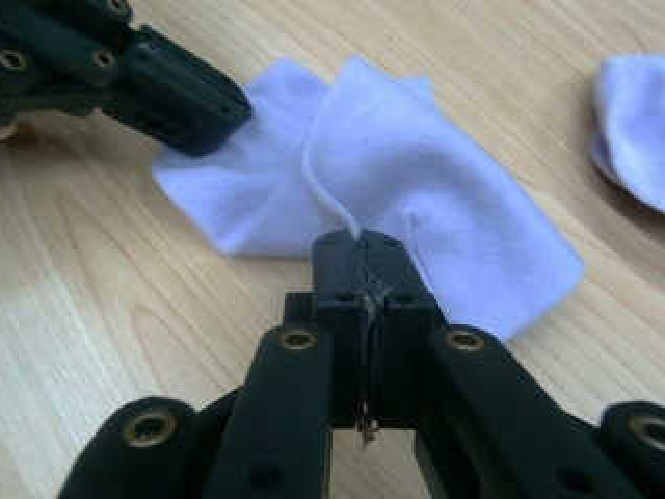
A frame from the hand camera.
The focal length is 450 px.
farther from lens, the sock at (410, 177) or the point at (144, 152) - The point at (144, 152)
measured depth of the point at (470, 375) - 64 mm
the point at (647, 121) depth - 153 mm
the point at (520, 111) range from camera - 174 mm
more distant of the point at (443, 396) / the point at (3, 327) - The point at (3, 327)
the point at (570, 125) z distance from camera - 173 mm
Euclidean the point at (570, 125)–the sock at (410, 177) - 91 mm
